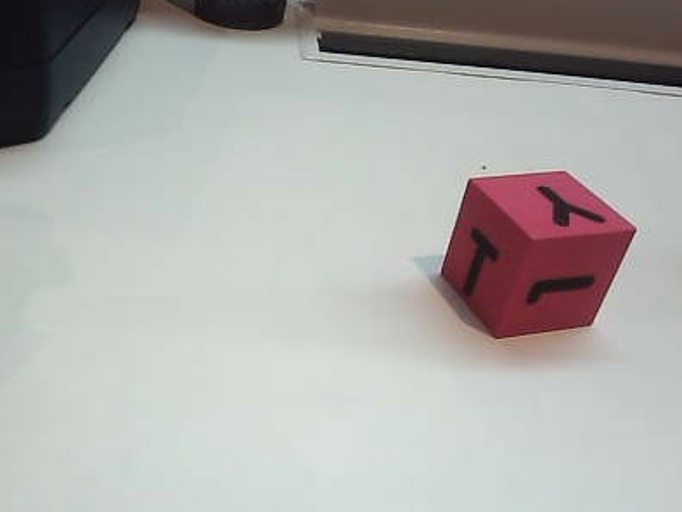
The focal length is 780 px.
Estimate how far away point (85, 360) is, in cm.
30.1
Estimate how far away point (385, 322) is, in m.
0.338
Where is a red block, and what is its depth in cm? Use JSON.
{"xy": [535, 253], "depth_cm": 31.1}
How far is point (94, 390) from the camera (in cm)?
29.0
